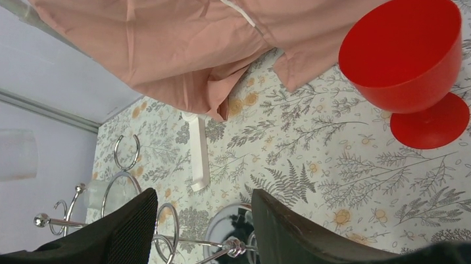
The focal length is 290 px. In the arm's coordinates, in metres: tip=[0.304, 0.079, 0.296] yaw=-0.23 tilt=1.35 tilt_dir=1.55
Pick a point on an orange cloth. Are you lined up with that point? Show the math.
Orange cloth: at (179, 46)
Where the gripper would land, going straight down: (371, 240)
Error right in the picture ~ -0.159 m
Error up in the picture ~ 0.286 m
Picture right, in the arm's axes = (cos(yaw), sin(yaw)) = (cos(-0.23), sin(-0.23)) = (0.974, -0.228)
Picture up, in the arm's axes = (-sin(yaw), cos(yaw)) = (0.228, 0.974)
Move = error right * picture right + error up * picture up = -0.159 * (0.974, -0.228) + 0.286 * (0.228, 0.974) = (-0.090, 0.315) m
Target = tip + move = (0.304, 0.079) + (-0.090, 0.315) = (0.214, 0.394) m
Distance to move = sqrt((-0.090)**2 + 0.315**2) = 0.328 m
Lined up (within 0.02 m)? 0.328 >= 0.02, so no
